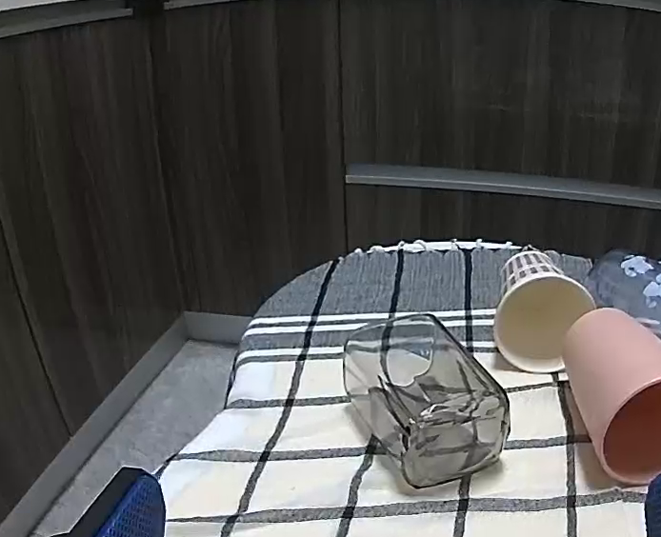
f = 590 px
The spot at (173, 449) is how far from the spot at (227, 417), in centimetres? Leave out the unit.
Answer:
74.0
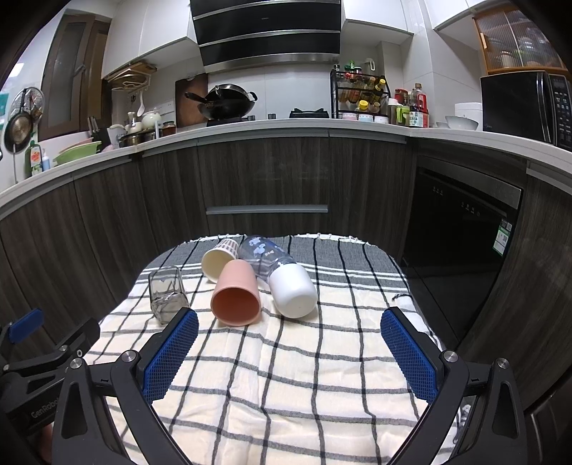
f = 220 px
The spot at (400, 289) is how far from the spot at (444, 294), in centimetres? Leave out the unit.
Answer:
45.3
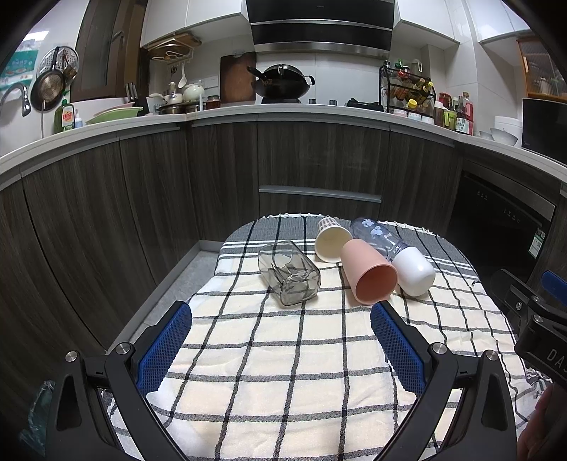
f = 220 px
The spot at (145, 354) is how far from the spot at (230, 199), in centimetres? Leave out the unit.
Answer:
107.6
